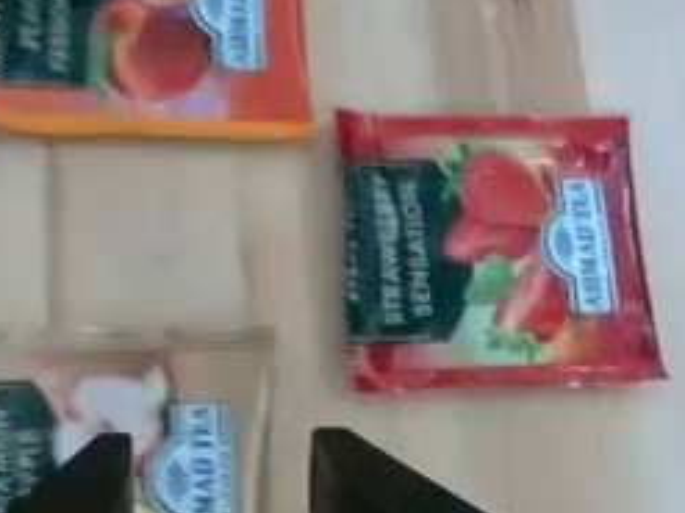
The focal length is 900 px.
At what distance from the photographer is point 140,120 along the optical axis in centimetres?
20.0

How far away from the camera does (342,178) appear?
0.215 meters

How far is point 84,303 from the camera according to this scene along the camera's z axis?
0.189 metres

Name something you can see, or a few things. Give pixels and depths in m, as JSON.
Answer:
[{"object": "pale beige sachet", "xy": [109, 403], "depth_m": 0.184}, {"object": "red strawberry sachet", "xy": [495, 250], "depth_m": 0.218}]

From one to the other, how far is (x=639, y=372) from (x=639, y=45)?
3.31 inches

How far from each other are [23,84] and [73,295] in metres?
0.048

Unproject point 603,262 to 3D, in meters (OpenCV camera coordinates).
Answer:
(0.058, 0.002, 0.225)

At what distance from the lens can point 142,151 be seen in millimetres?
201

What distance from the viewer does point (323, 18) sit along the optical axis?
0.223 m

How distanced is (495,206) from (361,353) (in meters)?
0.048

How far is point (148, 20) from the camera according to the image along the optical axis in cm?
20.5

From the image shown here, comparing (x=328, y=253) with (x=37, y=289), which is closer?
(x=37, y=289)

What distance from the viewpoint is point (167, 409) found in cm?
18.7

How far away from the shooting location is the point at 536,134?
23.1 cm

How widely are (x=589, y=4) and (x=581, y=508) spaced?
125 mm

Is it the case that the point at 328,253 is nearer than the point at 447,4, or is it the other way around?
the point at 328,253

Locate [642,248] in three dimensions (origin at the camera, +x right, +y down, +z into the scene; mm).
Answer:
(70, -1, 236)

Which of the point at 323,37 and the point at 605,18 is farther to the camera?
the point at 605,18
